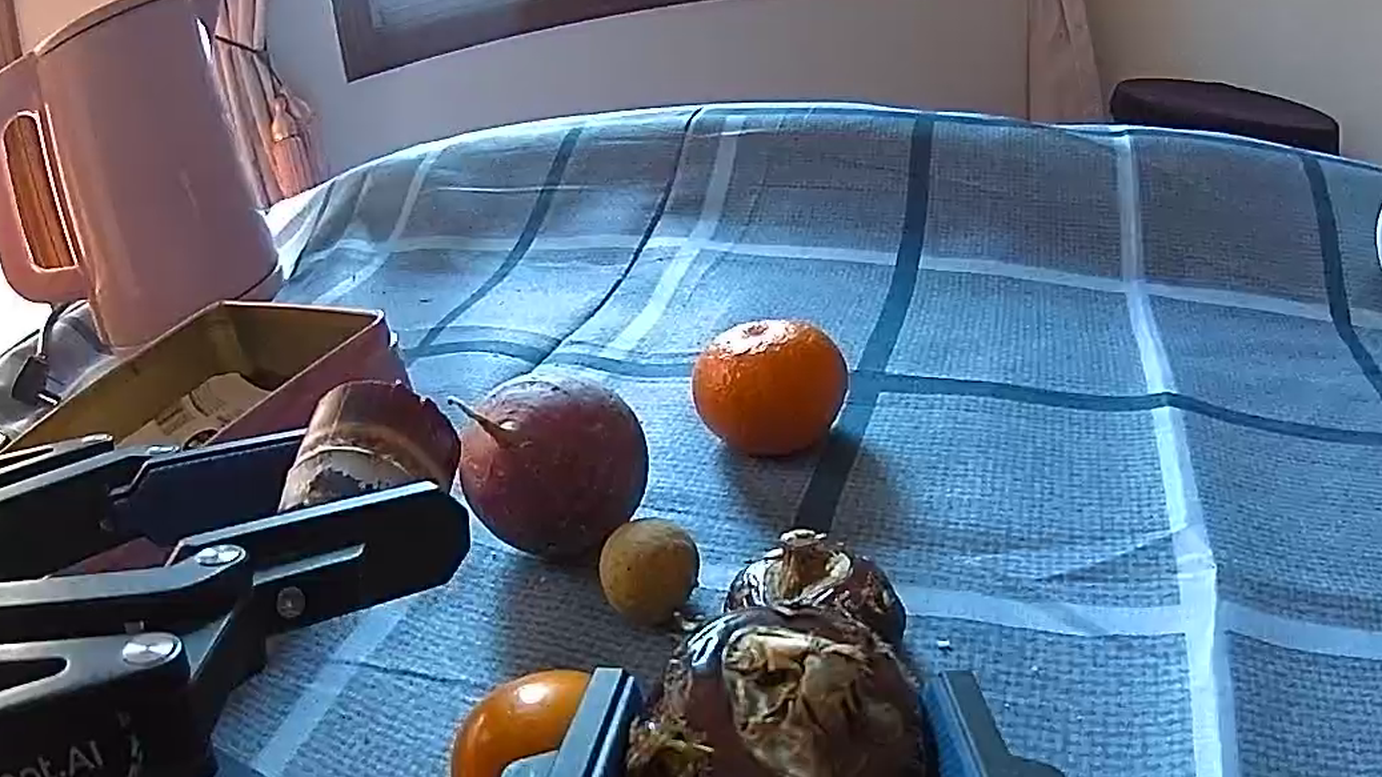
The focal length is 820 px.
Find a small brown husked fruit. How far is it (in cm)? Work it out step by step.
Pixel: (652, 563)
Edges: (649, 519), (649, 624)
Apparent span = 624 - 519 = 105 px
Actual span ≈ 2.5 cm
Depth = focal length × actual span / apparent span = 820 × 2.5 / 105 = 19.5 cm
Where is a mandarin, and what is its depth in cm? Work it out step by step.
Pixel: (770, 383)
Edges: (692, 387), (846, 387)
Apparent span = 846 - 692 = 154 px
Actual span ≈ 4.7 cm
Depth = focal length × actual span / apparent span = 820 × 4.7 / 154 = 25.0 cm
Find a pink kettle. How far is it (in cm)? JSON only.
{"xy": [135, 184], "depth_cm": 35.9}
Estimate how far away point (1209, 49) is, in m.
1.90
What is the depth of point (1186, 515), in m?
0.21
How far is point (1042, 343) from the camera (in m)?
0.30
